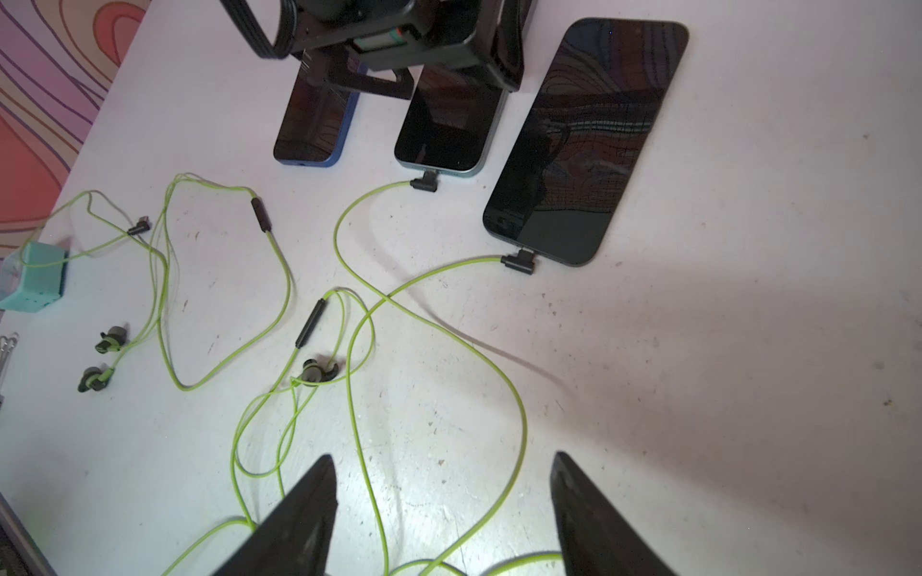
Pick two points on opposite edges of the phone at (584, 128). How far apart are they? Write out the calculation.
Actual span ≈ 7.3 cm
Edges: (532, 105), (639, 153)
Apparent span = sqrt((639 - 532)^2 + (153 - 105)^2) = 117 px
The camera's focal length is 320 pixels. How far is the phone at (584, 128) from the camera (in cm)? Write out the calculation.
Depth = focal length * actual span / apparent span = 320 * 7.3 / 117 = 20.0 cm
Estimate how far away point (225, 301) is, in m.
0.28
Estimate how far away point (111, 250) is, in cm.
35.9
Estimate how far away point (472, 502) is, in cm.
17.9
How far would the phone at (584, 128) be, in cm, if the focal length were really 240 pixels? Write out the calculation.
Depth = focal length * actual span / apparent span = 240 * 7.3 / 117 = 15.0 cm
